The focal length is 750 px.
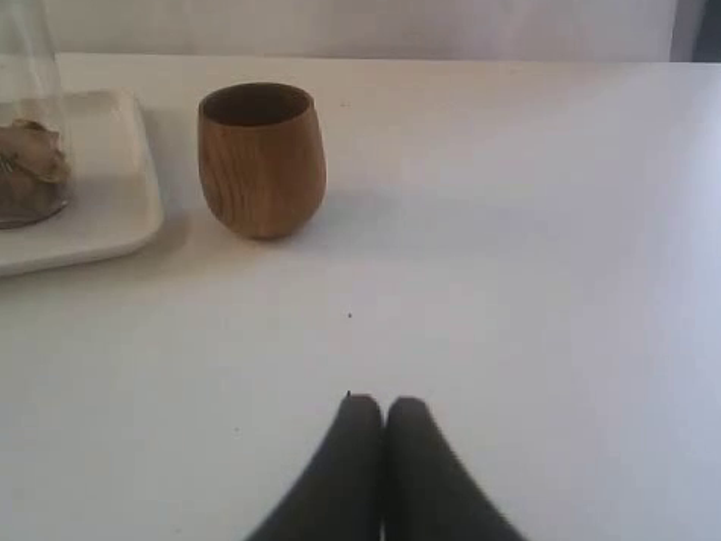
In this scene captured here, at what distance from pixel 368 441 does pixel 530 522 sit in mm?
215

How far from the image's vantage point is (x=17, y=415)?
346 mm

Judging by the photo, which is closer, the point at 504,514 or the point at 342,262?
the point at 504,514

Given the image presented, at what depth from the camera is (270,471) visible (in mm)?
315

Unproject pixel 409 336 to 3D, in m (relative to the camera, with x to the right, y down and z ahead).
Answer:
(0.025, 0.034, 0.383)

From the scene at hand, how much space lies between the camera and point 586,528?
0.944 ft

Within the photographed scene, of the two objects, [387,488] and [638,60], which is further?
[638,60]

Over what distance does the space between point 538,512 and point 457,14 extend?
1.725ft

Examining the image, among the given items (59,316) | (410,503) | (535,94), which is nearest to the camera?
(410,503)

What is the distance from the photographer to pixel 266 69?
704mm

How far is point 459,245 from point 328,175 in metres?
0.124

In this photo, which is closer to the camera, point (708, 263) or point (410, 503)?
point (410, 503)

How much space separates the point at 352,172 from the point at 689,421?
0.937 feet

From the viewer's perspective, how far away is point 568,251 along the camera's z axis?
0.441 m

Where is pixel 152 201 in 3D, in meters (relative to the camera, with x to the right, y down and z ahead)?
(-0.134, -0.045, 0.488)

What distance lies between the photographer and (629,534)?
28.5cm

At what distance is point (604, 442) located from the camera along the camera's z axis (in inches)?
12.64

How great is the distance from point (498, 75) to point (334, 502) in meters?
0.635

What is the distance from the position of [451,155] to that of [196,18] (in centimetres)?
32.4

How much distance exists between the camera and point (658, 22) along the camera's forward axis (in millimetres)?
689

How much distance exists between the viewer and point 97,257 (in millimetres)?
446

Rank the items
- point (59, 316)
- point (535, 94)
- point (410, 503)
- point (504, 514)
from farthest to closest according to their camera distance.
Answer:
point (535, 94) → point (59, 316) → point (504, 514) → point (410, 503)

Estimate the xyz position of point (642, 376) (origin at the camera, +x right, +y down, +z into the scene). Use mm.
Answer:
(134, 50, 354)
